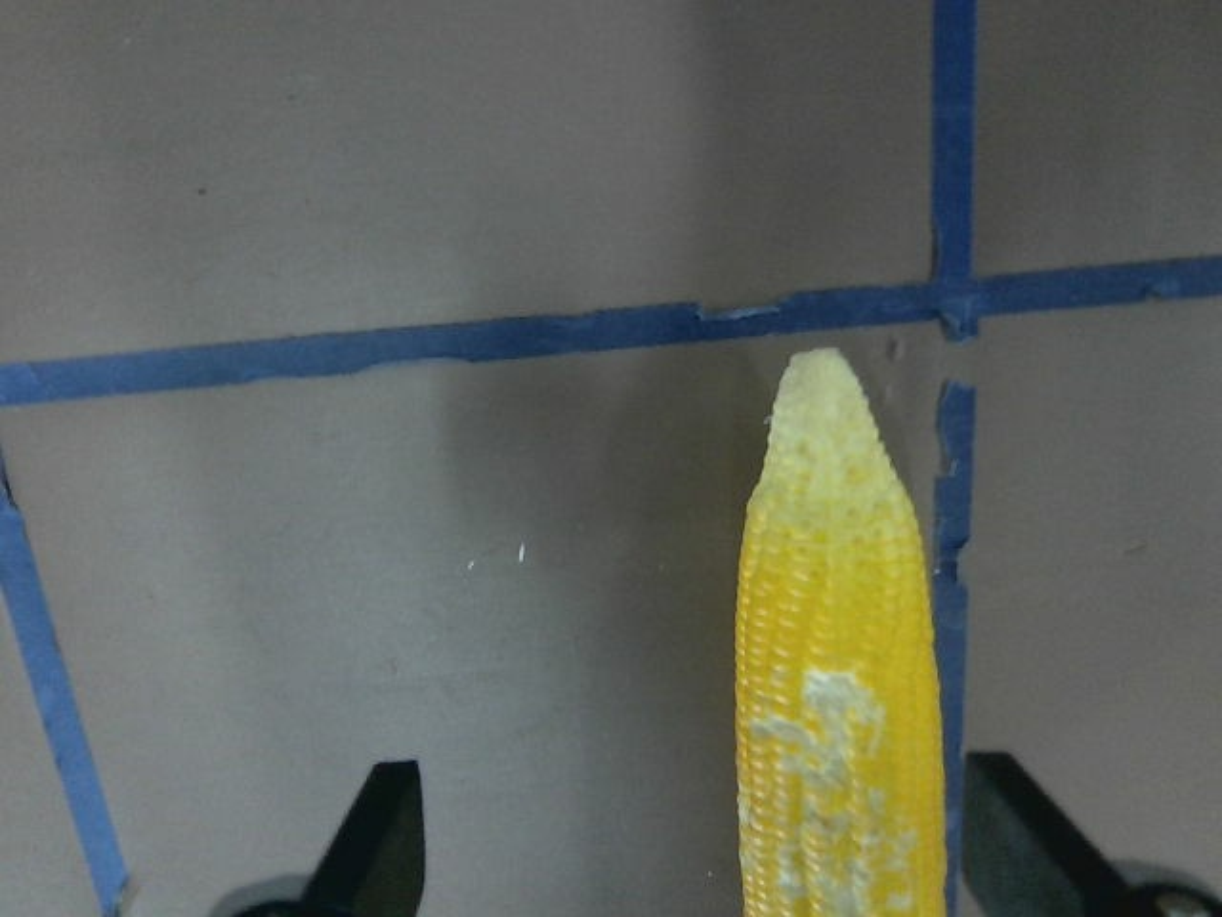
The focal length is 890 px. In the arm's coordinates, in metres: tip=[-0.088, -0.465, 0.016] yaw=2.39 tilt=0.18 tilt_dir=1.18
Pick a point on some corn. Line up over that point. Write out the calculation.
Corn: at (837, 725)
Going straight down, the gripper lands at: (659, 664)
Offset right in the picture ≈ 0.027 m
Offset up in the picture ≈ 0.013 m (measured in the arm's xy plane; from this camera angle, the point appears below the landing spot)
Picture right, in the arm's axes = (cos(yaw), sin(yaw)) = (cos(2.39), sin(2.39)) = (-0.731, 0.683)
Picture up, in the arm's axes = (-sin(yaw), cos(yaw)) = (-0.683, -0.731)
Move = offset right × picture right + offset up × picture up = 0.027 × (-0.731, 0.683) + 0.013 × (-0.683, -0.731) = (-0.029, 0.009) m
Goal = tip + move = (-0.088, -0.465) + (-0.029, 0.009) = (-0.117, -0.456) m
Length of the move = √((-0.029)² + 0.009²) = 0.030 m
Already lined up (within 0.02 m)? 0.030 ≥ 0.02, so no
